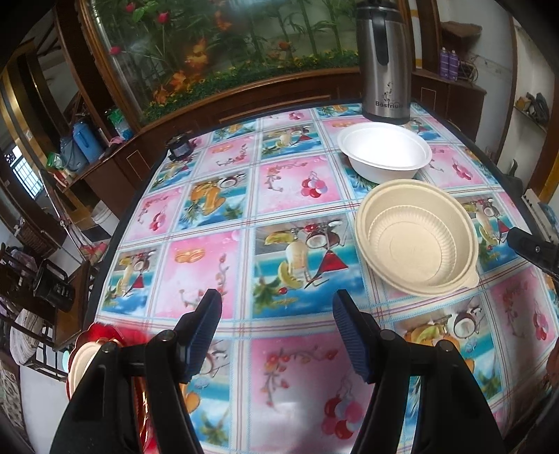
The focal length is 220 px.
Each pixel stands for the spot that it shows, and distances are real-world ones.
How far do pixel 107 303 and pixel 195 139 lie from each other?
0.494 m

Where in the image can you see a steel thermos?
(383, 59)

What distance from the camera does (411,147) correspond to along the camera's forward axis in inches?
11.04

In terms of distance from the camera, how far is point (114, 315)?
0.843 feet

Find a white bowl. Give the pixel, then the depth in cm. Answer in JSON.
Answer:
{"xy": [384, 152], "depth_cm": 31.6}

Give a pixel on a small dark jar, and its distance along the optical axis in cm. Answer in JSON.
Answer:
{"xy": [180, 148], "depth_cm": 48.1}

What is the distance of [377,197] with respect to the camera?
0.222m

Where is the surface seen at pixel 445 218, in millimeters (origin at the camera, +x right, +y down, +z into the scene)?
(204, -22, 202)

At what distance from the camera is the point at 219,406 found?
0.162 metres

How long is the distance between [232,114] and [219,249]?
109.8 cm

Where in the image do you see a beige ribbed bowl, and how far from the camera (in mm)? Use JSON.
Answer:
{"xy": [418, 239], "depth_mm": 222}

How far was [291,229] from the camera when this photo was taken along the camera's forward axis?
27.7 cm

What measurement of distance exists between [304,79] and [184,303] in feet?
3.936

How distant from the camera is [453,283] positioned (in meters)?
0.142

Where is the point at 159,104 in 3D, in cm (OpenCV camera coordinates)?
(-73.5, -82.5, 101.5)

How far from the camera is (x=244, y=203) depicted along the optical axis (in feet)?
1.090

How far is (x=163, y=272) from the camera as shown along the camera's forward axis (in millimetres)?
286

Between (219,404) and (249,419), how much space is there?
0.034 metres

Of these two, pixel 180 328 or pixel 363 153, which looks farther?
pixel 363 153

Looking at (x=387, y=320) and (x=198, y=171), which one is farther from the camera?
(x=198, y=171)

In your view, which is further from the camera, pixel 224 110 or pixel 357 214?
pixel 224 110
